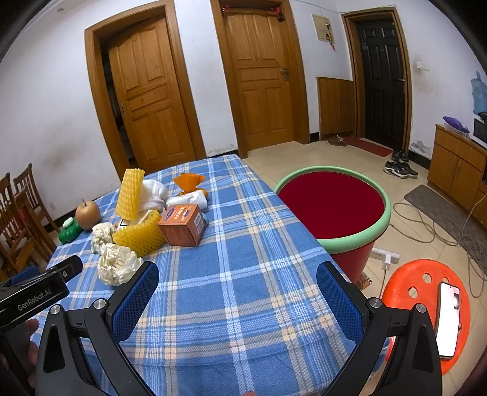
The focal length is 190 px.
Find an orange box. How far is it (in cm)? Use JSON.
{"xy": [181, 226], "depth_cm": 23.4}
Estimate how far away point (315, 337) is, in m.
0.13
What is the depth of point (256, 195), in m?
0.35
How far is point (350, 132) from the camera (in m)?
2.32
